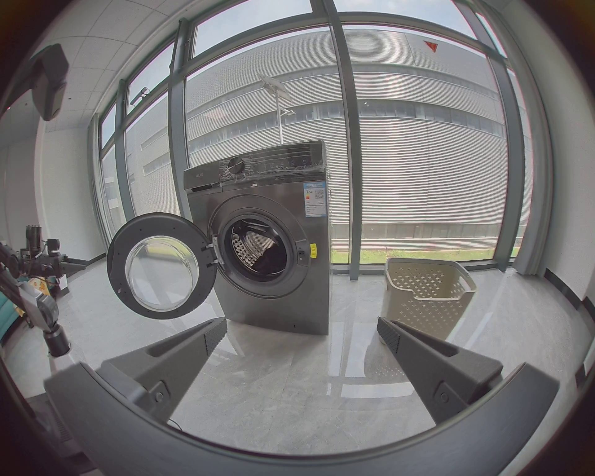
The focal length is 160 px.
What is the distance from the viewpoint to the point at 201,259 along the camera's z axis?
60.8 centimetres

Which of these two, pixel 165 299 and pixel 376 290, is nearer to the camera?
pixel 165 299

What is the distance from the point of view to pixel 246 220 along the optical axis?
0.60m

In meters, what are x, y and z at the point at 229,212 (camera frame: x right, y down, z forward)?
(-0.263, -0.097, 0.589)

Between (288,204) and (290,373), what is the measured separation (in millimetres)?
676

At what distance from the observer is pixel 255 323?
0.79 m

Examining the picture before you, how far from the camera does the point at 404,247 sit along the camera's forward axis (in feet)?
3.60

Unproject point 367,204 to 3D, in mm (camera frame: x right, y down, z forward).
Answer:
(476, -224, 1049)

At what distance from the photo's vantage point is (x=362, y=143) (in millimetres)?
899

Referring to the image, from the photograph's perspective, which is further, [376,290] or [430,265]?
[376,290]

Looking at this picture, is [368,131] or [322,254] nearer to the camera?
[322,254]

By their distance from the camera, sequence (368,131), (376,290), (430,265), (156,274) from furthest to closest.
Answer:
(376,290) > (368,131) > (430,265) > (156,274)

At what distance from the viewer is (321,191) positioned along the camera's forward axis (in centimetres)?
48.6

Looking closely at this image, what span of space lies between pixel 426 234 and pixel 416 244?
0.364 ft

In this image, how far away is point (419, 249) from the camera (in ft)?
3.52

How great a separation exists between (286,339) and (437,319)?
2.241 feet

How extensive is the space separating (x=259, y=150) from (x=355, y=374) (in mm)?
914

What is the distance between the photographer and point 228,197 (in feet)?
1.83

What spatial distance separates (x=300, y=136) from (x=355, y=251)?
2.906 feet

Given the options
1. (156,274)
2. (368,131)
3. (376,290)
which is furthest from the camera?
(376,290)

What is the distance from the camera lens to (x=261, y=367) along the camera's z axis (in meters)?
0.58

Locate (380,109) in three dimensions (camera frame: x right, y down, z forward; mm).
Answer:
(521, -810, 785)

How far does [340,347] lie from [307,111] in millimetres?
1423
